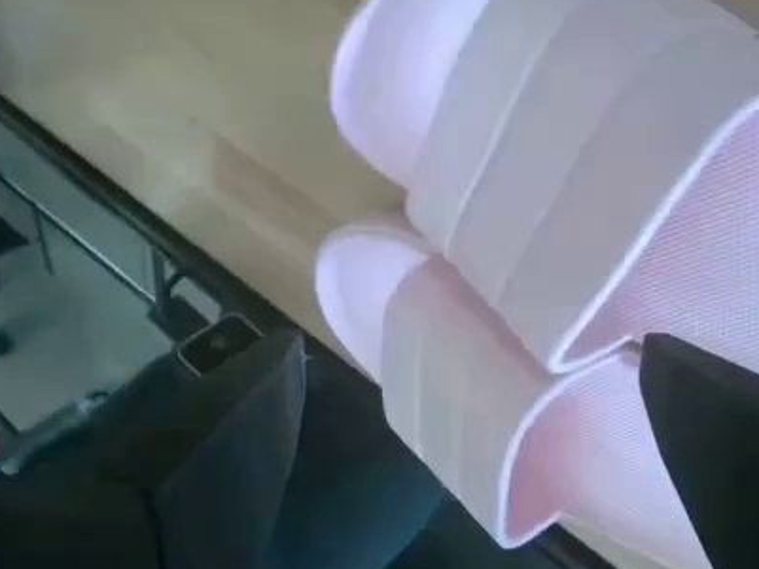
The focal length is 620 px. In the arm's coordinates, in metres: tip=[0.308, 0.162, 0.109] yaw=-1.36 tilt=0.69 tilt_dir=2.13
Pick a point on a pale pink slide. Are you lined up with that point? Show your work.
Pale pink slide: pixel (657, 180)
Going straight down, the gripper lands at: (605, 241)
Gap right in the picture ≈ 0.008 m
Gap up in the picture ≈ 0.017 m
Picture right, in the arm's axes = (cos(yaw), sin(yaw)) = (cos(-1.36), sin(-1.36)) = (0.209, -0.978)
Picture up, in the arm's axes = (-sin(yaw), cos(yaw)) = (0.978, 0.209)
Move = gap right * picture right + gap up * picture up = 0.008 * (0.209, -0.978) + 0.017 * (0.978, 0.209) = (0.018, -0.004) m
Target = tip + move = (0.308, 0.162) + (0.018, -0.004) = (0.326, 0.158) m
Length of the move = sqrt(0.018^2 + (-0.004)^2) = 0.018 m
Lined up (within 0.02 m)? 0.018 < 0.02, so yes
